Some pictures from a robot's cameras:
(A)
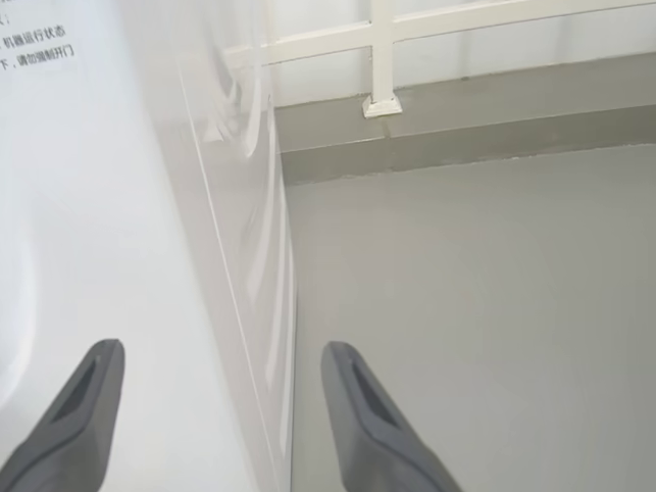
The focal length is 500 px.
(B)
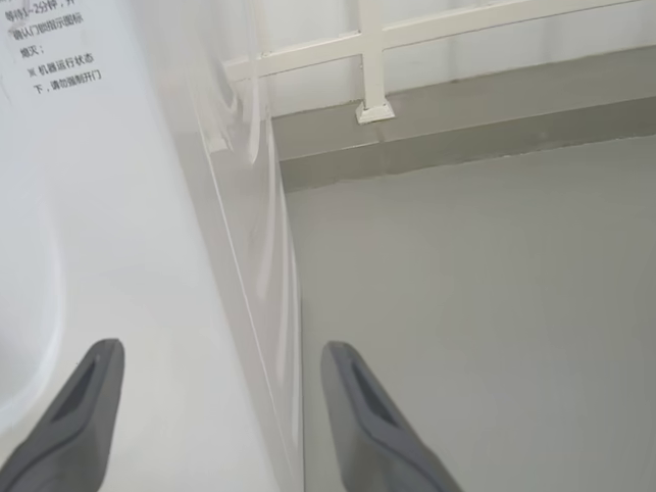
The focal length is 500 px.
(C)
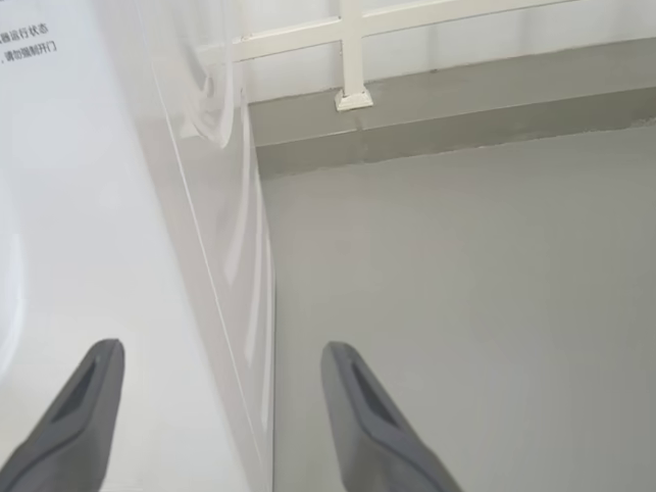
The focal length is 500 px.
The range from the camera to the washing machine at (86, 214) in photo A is 20.0 cm.
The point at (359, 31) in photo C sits 106.8 cm from the camera.
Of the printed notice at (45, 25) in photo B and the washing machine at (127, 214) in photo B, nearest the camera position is the printed notice.
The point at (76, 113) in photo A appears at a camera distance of 17.8 cm.
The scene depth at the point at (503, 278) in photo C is 75.3 cm.
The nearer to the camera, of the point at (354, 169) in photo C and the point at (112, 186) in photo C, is the point at (112, 186) in photo C.
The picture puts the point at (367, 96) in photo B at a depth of 112.9 cm.
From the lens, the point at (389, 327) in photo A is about 69.0 cm away.
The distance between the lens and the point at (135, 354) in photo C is 27.2 cm.
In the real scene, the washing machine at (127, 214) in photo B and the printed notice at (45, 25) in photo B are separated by 8.1 cm, point to point.
